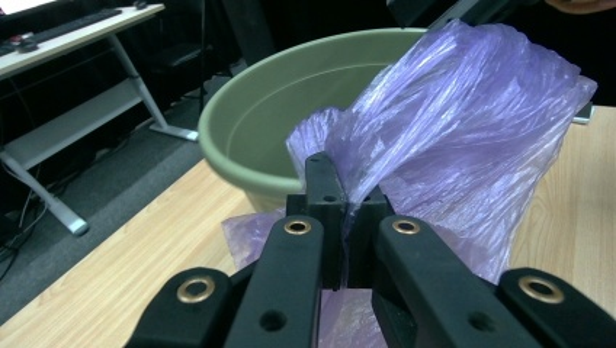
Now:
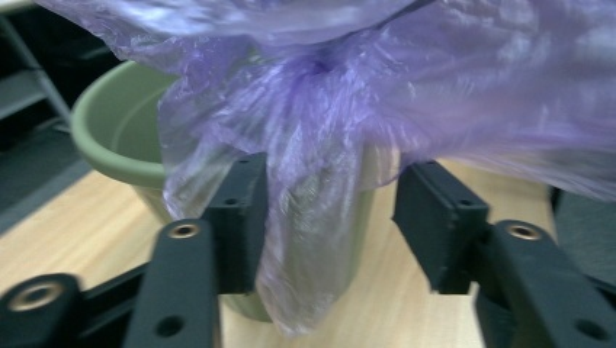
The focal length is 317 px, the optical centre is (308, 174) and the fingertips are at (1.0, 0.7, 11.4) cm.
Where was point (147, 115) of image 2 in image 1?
[250, 121]
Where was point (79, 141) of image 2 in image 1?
[206, 149]
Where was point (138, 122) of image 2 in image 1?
[244, 128]
